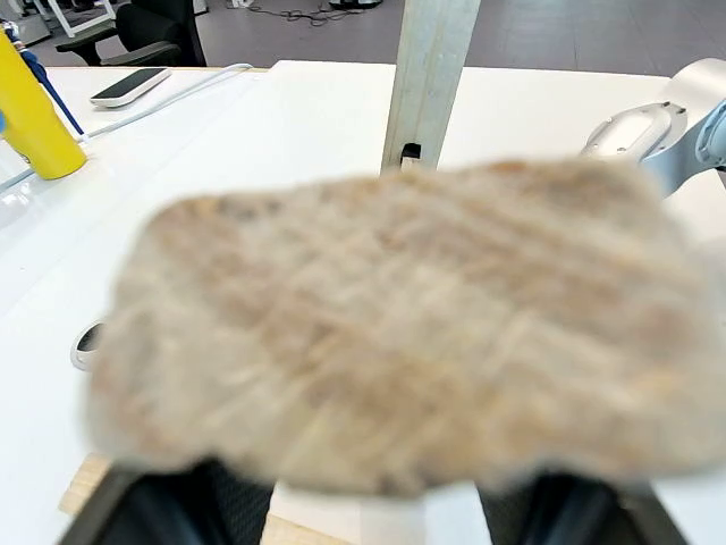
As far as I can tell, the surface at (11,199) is 453 mm from the camera.
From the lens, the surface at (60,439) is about 255 mm away.
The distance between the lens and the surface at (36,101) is 434 mm.
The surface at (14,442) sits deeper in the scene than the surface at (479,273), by 190 mm.
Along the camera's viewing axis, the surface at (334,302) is 66 mm out.
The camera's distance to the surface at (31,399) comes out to 276 mm.
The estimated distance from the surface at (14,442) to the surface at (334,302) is 343 mm.
